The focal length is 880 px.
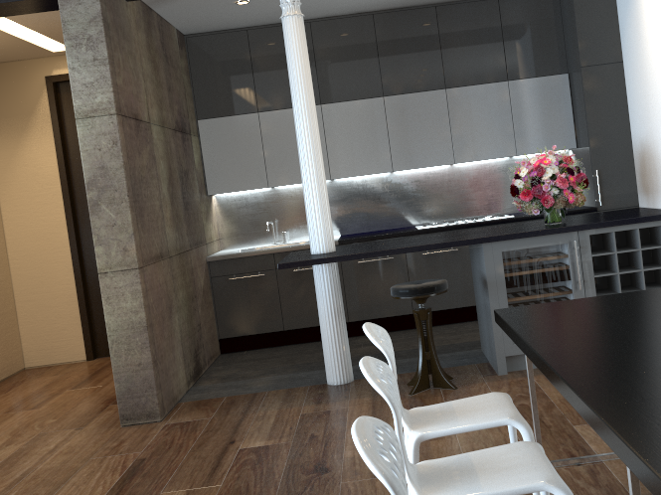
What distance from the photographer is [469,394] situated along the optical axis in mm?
5465

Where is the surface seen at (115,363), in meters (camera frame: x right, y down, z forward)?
(-1.40, 0.76, 5.90)

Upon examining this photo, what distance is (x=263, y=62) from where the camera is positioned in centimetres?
838

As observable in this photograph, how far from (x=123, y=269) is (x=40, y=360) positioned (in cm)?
356

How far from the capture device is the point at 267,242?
29.1 ft

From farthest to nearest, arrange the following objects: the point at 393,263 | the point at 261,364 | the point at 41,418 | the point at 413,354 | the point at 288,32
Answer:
the point at 393,263, the point at 261,364, the point at 413,354, the point at 41,418, the point at 288,32

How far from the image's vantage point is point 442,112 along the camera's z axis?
8334 mm

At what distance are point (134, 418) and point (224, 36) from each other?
3.99 m

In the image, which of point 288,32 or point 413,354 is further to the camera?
point 413,354

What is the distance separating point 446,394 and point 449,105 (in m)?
3.62

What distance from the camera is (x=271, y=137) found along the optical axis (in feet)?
27.6

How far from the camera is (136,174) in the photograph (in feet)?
19.9

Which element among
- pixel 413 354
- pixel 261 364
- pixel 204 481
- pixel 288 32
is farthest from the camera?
pixel 261 364

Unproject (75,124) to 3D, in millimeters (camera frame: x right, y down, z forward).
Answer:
(-2504, -1209, 8839)

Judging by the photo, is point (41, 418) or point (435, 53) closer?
point (41, 418)

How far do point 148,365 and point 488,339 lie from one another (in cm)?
233

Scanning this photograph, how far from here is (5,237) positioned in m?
8.86

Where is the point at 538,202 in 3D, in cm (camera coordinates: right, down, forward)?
(149, -32, 623)

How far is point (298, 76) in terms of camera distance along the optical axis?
6.13 metres

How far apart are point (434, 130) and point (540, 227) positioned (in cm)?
262

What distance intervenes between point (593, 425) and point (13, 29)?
6.74 meters

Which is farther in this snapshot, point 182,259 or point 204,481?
point 182,259

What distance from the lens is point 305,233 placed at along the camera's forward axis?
348 inches
